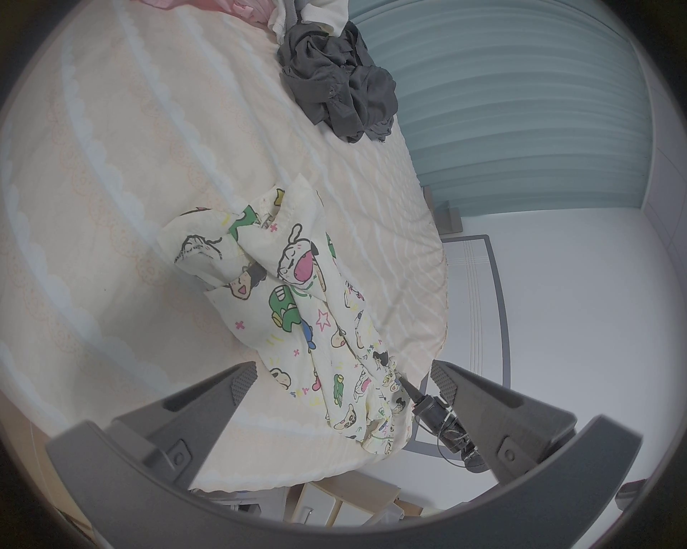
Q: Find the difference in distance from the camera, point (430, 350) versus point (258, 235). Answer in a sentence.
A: Point (430, 350) sits 0.536 m further back.
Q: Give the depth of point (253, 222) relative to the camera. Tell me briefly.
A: 0.142 m.
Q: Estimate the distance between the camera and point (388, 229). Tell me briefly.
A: Somewhere near 0.474 m.
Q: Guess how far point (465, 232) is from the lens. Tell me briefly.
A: About 1.368 m from the camera.
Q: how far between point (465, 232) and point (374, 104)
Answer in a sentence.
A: That's roughly 1.406 m.
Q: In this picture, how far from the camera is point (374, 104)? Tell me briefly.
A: Around 0.345 m.
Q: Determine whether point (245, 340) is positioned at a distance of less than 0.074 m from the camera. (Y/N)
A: N
